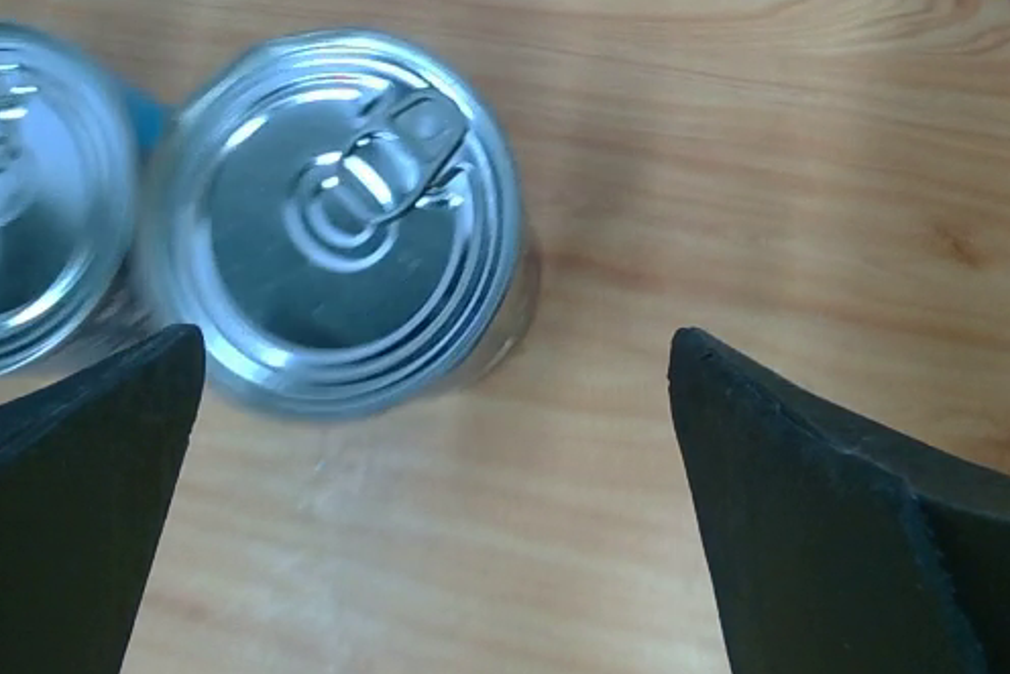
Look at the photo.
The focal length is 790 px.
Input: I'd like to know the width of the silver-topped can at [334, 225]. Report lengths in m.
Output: 0.087
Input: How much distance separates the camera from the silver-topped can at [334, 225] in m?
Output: 0.171
